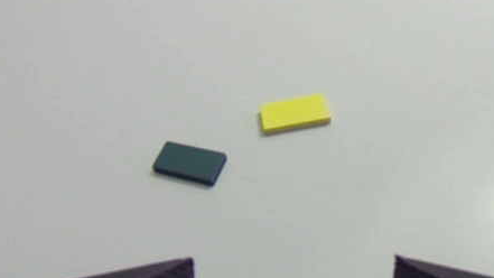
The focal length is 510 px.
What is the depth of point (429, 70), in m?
0.332
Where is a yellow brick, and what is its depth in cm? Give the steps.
Location: (294, 113)
Edge pixels: (261, 119), (328, 108)
Apparent size = √((328 − 261)² + (119 − 108)²) = 68 px
Real size ≈ 4.2 cm
Depth = focal length × real size ÷ apparent size = 510 × 4.2 ÷ 68 = 31.5 cm
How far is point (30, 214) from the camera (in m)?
0.290
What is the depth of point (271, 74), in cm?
34.4
